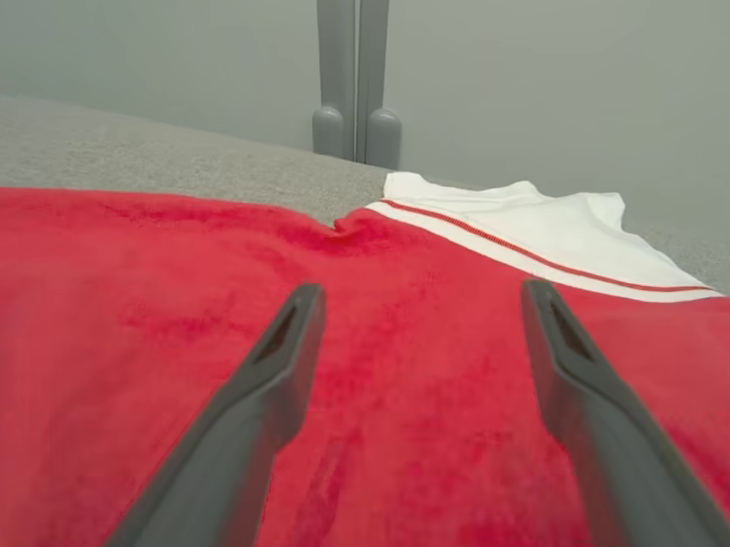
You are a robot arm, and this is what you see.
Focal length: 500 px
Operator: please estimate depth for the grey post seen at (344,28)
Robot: 499 mm
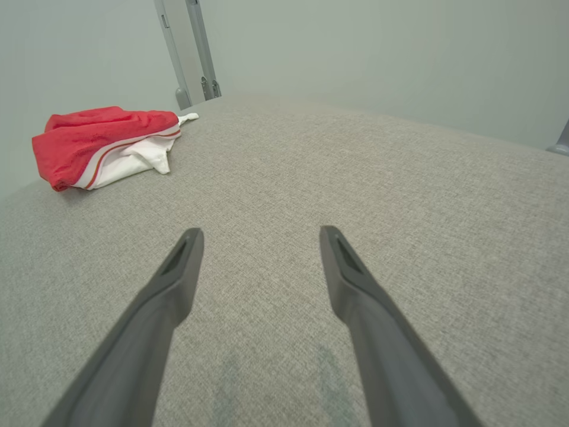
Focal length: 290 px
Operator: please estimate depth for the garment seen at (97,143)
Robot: 292 mm
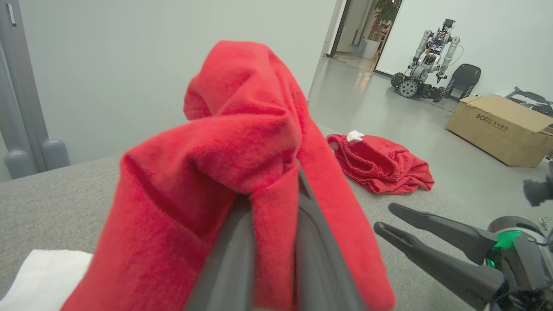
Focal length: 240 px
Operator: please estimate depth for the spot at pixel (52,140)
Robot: 482 mm
